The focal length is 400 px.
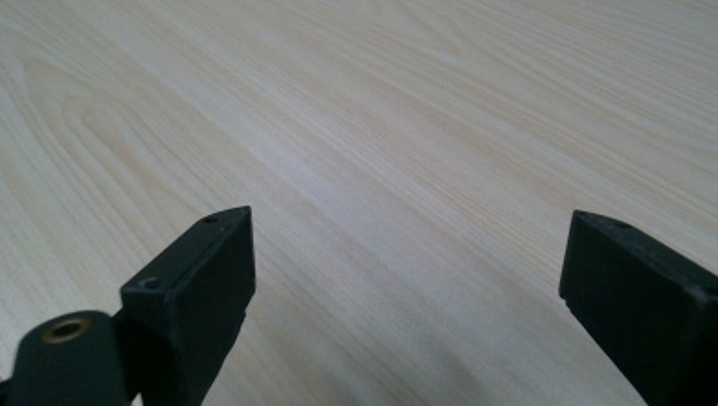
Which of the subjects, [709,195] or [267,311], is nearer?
[267,311]

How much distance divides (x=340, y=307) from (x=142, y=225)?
0.081m

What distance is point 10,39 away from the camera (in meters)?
0.209

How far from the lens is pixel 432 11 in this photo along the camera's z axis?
0.249 m

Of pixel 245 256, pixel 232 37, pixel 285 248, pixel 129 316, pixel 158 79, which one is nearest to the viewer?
pixel 129 316

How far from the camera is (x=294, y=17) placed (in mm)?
236

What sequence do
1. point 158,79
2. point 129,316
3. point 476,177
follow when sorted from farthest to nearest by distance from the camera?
point 158,79 > point 476,177 > point 129,316

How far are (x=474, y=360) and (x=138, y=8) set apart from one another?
255 millimetres

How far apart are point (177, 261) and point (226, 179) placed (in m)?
0.100

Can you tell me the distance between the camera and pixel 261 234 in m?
0.152

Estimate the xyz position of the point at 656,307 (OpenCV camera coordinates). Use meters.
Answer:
(0.052, 0.018, 0.069)

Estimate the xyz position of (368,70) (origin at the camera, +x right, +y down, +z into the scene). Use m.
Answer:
(0.005, -0.070, 0.212)

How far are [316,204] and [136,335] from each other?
0.331ft

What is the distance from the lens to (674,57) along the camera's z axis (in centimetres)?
23.9

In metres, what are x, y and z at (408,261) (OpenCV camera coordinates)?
(0.018, 0.022, 0.148)

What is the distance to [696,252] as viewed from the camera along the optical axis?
0.514 ft

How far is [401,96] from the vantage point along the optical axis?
0.660 ft

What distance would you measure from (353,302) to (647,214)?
0.132 meters

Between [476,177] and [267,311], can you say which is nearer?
[267,311]

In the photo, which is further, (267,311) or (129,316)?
(267,311)

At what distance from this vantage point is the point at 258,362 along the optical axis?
12.6cm

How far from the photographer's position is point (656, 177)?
180 millimetres

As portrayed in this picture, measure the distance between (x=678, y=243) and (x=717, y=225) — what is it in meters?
0.024
